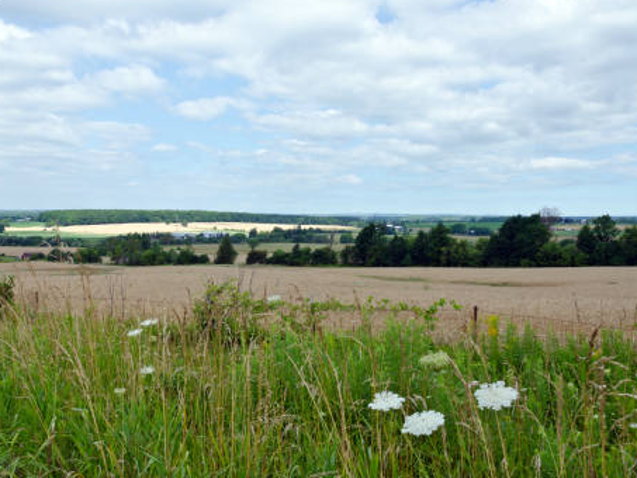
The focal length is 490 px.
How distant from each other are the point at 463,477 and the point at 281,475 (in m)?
0.91

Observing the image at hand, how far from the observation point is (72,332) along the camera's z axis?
14.9ft

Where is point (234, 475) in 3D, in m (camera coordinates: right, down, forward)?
(-0.41, 1.14, 2.31)

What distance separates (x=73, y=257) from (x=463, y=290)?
79.3 ft

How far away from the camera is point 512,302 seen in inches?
748

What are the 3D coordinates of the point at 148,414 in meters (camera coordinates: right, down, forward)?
(-1.06, 1.09, 2.97)

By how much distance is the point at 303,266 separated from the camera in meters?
49.4

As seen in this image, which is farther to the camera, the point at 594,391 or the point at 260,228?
the point at 260,228

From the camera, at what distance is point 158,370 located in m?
3.27

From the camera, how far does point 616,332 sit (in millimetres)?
5584

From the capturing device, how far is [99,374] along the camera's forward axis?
3.13 meters

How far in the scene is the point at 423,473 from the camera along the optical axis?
2.34 meters

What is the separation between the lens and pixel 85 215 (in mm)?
60636

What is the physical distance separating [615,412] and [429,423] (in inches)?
69.7

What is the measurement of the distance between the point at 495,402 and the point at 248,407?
1.31m

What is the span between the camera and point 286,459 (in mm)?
2583

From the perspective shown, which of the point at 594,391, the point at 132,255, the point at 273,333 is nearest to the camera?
the point at 594,391

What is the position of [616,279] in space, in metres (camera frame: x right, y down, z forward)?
(19.39, 2.65, 32.70)

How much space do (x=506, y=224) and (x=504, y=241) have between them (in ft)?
6.51

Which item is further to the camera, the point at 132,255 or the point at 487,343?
the point at 132,255

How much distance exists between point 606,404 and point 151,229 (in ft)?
200

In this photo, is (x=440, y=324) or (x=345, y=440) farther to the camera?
(x=440, y=324)

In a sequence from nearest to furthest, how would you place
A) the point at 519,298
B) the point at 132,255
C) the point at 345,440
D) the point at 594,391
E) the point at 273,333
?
the point at 345,440
the point at 594,391
the point at 273,333
the point at 519,298
the point at 132,255
